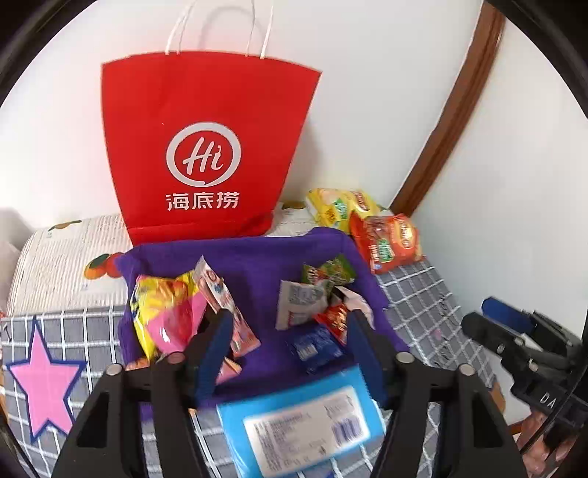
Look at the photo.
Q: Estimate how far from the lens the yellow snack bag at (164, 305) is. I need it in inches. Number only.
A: 6.7
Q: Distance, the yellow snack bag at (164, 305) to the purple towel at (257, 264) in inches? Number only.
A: 6.7
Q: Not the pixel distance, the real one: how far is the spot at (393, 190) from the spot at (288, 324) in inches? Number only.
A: 21.3
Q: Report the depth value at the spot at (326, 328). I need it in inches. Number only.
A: 10.8
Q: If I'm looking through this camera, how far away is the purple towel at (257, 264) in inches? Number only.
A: 12.9
